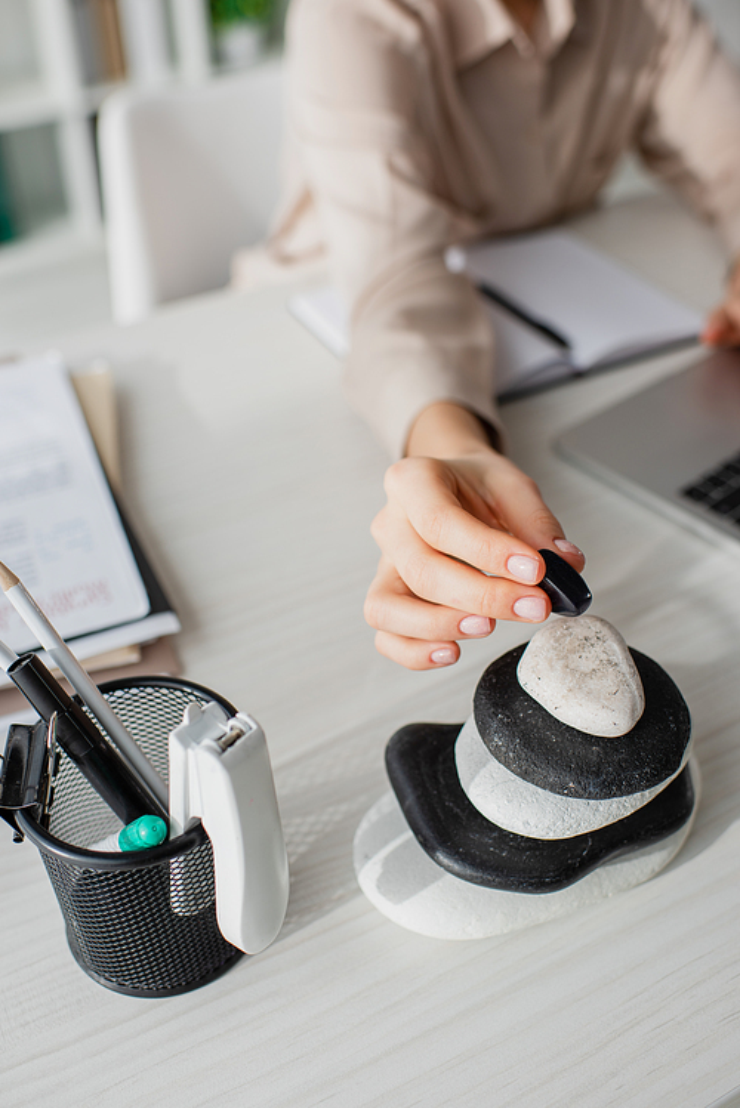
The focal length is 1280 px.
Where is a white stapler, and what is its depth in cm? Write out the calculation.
Pixel: (231, 818)
Edge pixels: (207, 706), (264, 946)
Apparent size = sqrt((264 - 207)^2 + (946 - 706)^2) = 247 px
Physical size: about 8.2 cm
Depth = focal length * physical size / apparent size = 1280 * 8.2 / 247 = 42.5 cm
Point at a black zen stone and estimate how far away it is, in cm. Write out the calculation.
Pixel: (498, 845)
Edge pixels: (397, 795), (657, 842)
Apparent size = sqrt((657 - 397)^2 + (842 - 795)^2) = 264 px
Physical size: about 10.0 cm
Depth = focal length * physical size / apparent size = 1280 * 10.0 / 264 = 48.5 cm
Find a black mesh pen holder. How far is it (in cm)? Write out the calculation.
Pixel: (135, 888)
Edge pixels: (120, 681), (144, 994)
Apparent size = sqrt((144 - 120)^2 + (994 - 681)^2) = 314 px
Physical size: about 11.1 cm
Depth = focal length * physical size / apparent size = 1280 * 11.1 / 314 = 45.2 cm
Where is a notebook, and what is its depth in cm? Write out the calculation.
Pixel: (543, 311)
Edge pixels: (289, 302), (700, 320)
Apparent size = sqrt((700 - 289)^2 + (320 - 302)^2) = 411 px
Physical size: about 27.6 cm
Depth = focal length * physical size / apparent size = 1280 * 27.6 / 411 = 86.0 cm
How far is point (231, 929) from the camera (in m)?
0.453
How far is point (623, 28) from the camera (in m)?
1.005
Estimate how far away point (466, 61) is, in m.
0.925
